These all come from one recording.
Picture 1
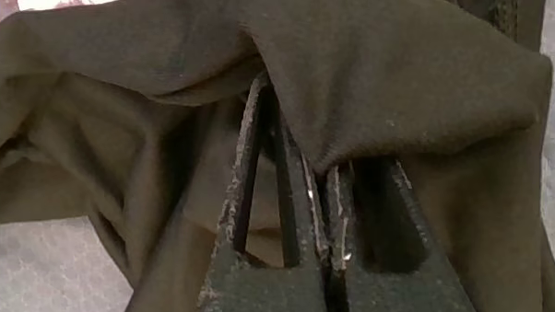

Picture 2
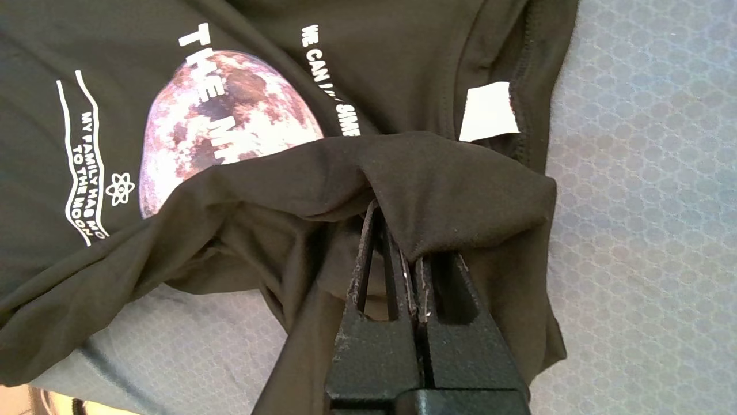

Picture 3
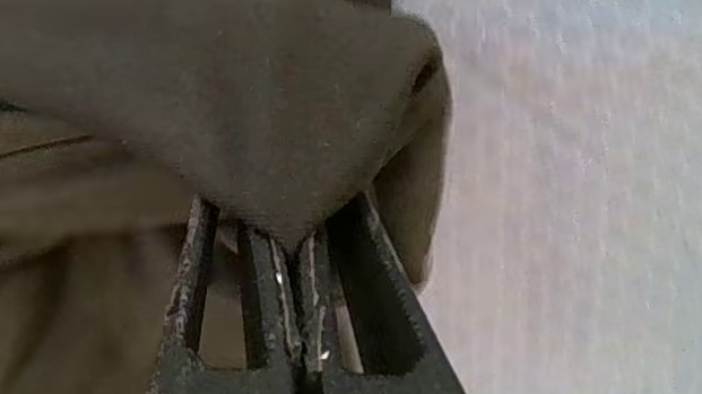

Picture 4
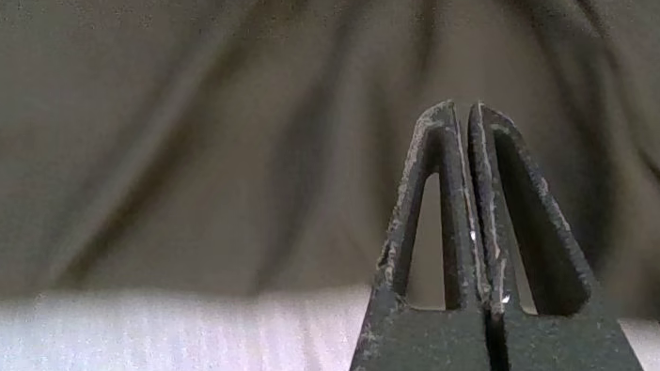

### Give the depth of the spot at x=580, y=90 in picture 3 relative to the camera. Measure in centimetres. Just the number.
20.5

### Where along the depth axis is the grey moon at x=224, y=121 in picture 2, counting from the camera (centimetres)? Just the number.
21.4

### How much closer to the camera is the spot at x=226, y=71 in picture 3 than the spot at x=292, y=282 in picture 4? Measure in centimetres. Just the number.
5.5

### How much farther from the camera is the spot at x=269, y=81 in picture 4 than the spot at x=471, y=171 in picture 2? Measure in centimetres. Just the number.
4.5

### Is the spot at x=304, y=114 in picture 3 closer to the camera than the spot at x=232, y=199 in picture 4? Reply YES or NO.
YES.

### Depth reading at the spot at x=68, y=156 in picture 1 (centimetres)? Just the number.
18.3

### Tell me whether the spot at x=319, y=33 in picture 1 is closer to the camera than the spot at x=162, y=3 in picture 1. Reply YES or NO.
YES.

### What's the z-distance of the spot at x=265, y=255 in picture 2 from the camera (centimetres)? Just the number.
18.8

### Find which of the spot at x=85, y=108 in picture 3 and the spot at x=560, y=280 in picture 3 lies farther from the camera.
spot at x=560, y=280 in picture 3

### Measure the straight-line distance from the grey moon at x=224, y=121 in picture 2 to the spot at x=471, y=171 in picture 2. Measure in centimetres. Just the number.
15.3

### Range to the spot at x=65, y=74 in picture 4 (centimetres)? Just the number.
18.0

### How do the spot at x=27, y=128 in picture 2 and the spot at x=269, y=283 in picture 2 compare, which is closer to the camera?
spot at x=269, y=283 in picture 2

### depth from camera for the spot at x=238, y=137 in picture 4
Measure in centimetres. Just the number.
17.6

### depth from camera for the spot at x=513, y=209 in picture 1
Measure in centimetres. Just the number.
13.6

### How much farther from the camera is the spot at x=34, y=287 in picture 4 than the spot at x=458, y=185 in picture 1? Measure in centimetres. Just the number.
6.9

